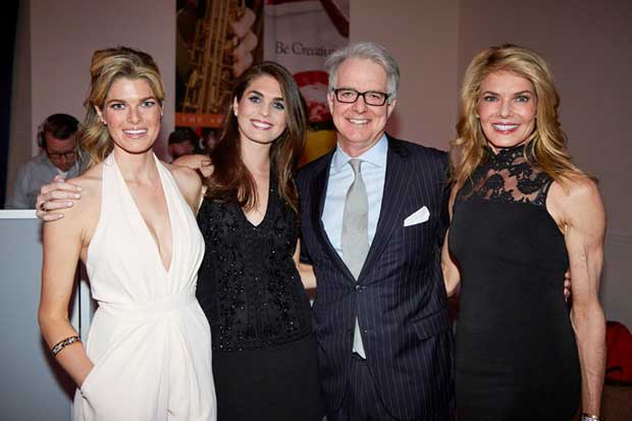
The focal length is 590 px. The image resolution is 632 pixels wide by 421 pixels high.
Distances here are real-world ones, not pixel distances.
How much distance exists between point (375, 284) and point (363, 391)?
0.43m

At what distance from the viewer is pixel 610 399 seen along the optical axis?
439 cm

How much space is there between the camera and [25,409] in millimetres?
2688

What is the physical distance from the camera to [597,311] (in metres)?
2.09

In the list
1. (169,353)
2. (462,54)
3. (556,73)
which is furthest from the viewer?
(462,54)

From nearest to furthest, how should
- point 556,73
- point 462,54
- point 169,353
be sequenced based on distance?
point 169,353 < point 556,73 < point 462,54

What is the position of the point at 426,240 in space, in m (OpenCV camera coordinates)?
(0.44, 0.12, 2.34)

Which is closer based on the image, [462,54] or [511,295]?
[511,295]

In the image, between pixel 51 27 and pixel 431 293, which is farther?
pixel 51 27

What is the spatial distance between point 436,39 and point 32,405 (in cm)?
658

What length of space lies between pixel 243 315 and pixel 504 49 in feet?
4.74

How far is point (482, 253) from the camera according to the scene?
7.09 ft

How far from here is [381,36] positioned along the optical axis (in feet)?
24.7

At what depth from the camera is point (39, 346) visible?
269 centimetres

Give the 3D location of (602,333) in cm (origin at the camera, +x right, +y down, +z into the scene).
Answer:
(103, 44, 210)

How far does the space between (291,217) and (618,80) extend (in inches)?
157

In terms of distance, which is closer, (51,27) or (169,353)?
(169,353)

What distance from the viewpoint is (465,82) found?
93.4 inches

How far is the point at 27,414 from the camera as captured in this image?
2.69m

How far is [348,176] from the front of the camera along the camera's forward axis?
2.51 meters

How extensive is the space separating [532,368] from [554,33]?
184 inches

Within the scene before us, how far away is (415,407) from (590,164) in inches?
160

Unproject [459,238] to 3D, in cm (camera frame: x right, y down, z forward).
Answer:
(55, 11, 226)
